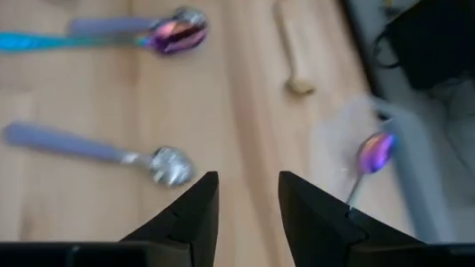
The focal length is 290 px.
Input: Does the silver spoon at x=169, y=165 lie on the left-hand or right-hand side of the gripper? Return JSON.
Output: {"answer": "left"}
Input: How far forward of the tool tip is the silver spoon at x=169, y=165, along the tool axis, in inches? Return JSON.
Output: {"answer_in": 6.2}
